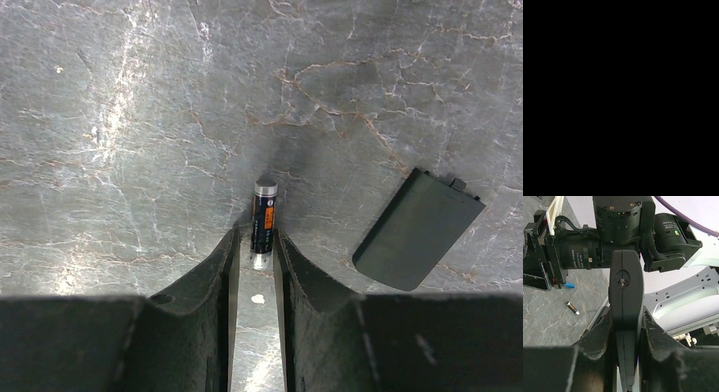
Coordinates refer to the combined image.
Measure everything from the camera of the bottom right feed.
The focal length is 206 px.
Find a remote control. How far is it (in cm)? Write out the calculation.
Location: (625, 287)
Edges: (612, 323), (641, 323)
Size in pixels = 641 − 612 = 29 px
Real size ≈ 1.1 cm
Distance = focal length × real size ÷ size in pixels = 206 × 1.1 ÷ 29 = 7.8 cm
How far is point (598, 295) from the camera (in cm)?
66.9
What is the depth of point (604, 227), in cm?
23.6
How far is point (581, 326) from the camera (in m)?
0.49
